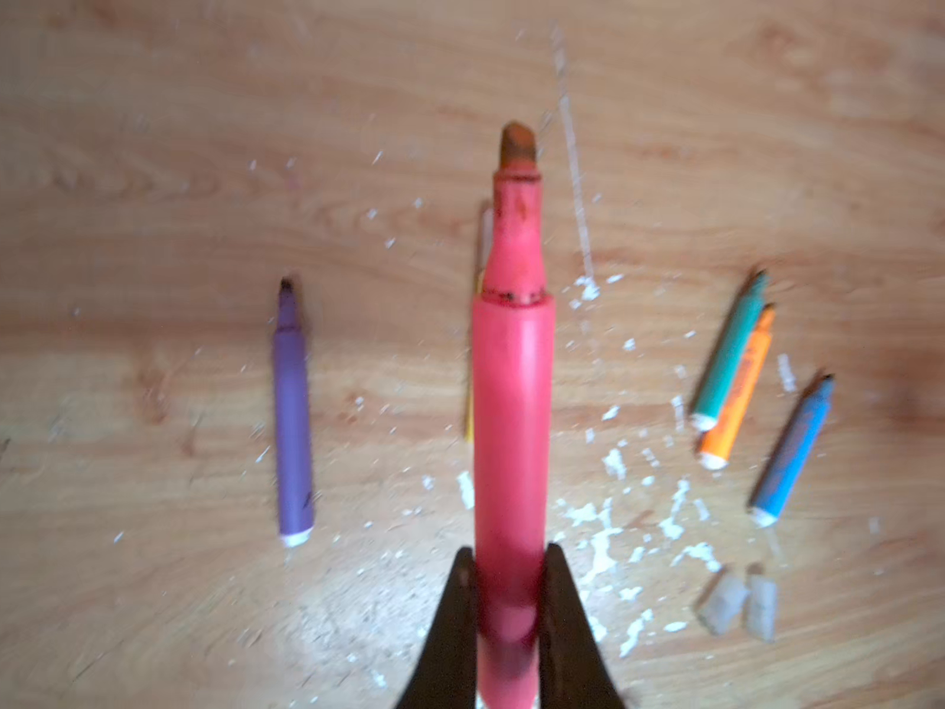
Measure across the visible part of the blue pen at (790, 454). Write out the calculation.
Actual size ≈ 12.3 cm
Edges: (757, 525), (829, 374)
Size in pixels = √((829 − 757)² + (525 − 374)²) = 167 px
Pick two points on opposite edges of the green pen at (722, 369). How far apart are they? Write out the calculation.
Actual size ≈ 12.4 cm
Edges: (698, 430), (762, 270)
Size in pixels = √((762 − 698)² + (430 − 270)²) = 172 px
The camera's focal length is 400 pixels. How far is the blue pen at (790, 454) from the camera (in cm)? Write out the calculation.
Distance = focal length × actual size / size in pixels = 400 × 12.3 / 167 = 29.5 cm
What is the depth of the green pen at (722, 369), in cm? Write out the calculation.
Distance = focal length × actual size / size in pixels = 400 × 12.4 / 172 = 28.8 cm
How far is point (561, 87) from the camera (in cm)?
27.0
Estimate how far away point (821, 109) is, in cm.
33.9
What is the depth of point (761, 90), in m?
0.322
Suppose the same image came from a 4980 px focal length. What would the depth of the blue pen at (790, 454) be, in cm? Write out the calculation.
Distance = focal length × actual size / size in pixels = 4980 × 12.3 / 167 = 366.8 cm
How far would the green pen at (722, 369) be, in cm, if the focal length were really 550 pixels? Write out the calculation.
Distance = focal length × actual size / size in pixels = 550 × 12.4 / 172 = 39.7 cm
